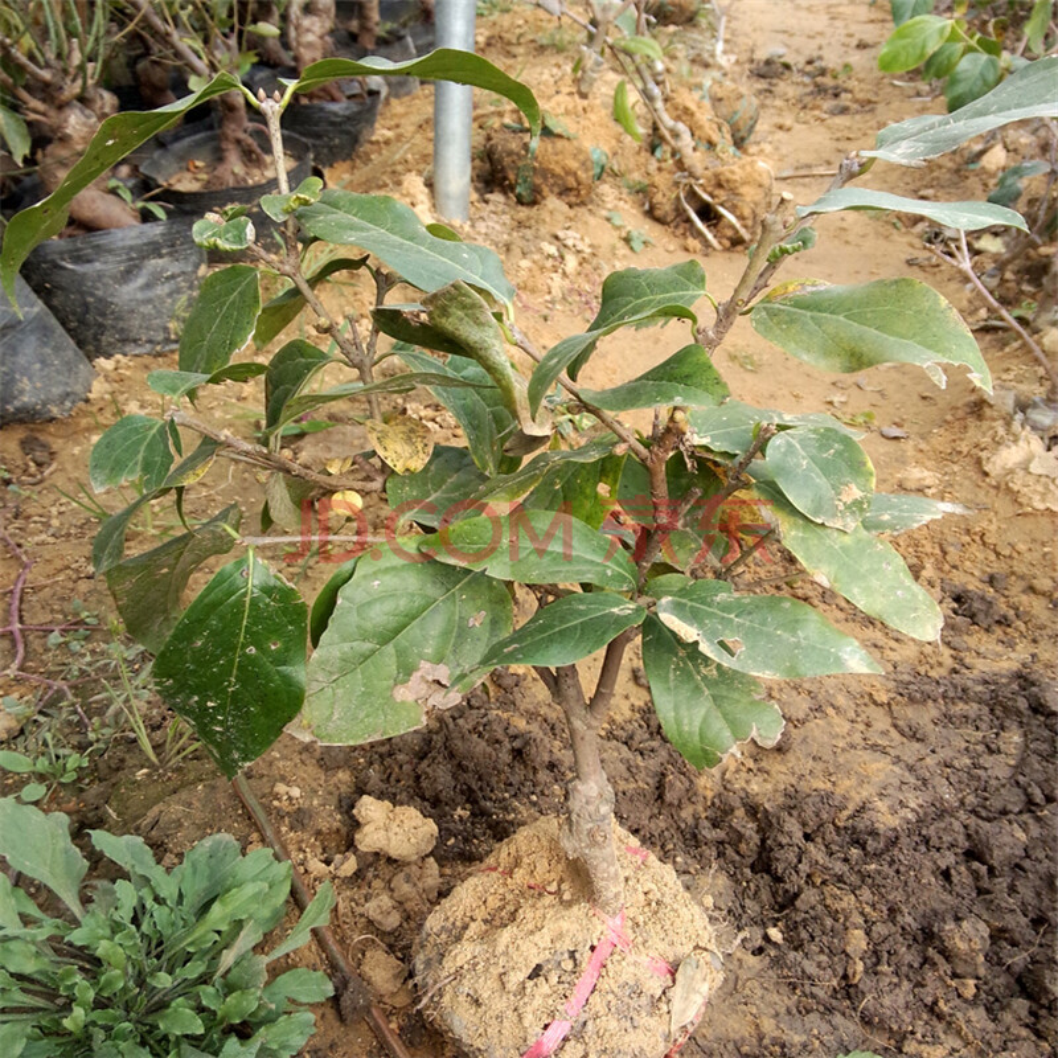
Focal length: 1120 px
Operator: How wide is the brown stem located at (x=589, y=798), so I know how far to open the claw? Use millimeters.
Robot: 28 millimeters
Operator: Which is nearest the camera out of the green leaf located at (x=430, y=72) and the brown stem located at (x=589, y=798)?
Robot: The green leaf
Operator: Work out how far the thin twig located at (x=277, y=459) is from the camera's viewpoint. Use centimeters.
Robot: 56.9 centimeters
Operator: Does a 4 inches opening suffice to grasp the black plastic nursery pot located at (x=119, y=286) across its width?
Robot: No
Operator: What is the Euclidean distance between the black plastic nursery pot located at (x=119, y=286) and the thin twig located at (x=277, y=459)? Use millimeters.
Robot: 850 millimeters
